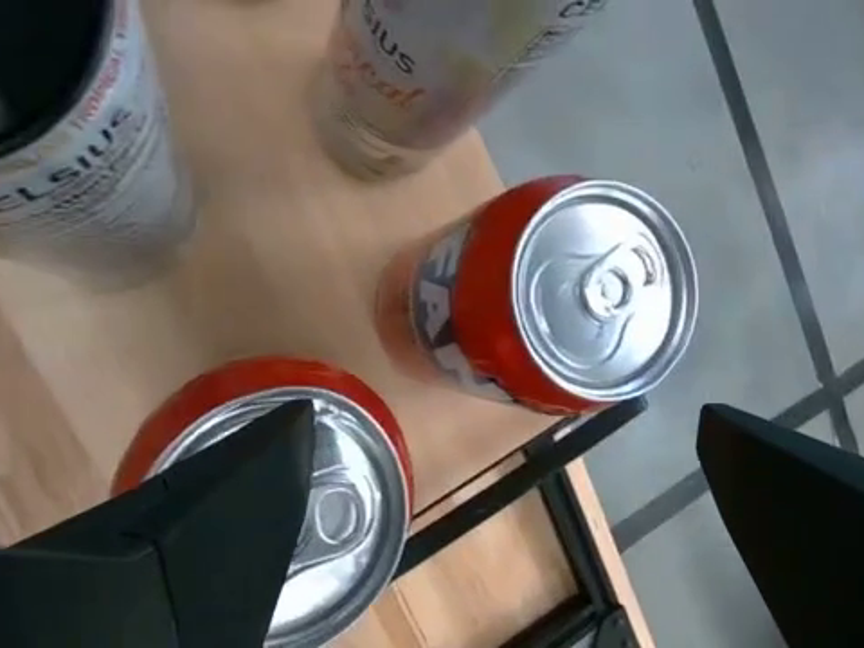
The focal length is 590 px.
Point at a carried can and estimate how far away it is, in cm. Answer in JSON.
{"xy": [537, 299], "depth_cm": 13.9}
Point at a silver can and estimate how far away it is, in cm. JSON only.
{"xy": [429, 56], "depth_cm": 14.1}
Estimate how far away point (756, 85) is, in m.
1.700
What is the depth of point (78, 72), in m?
0.075
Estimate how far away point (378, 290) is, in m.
0.242
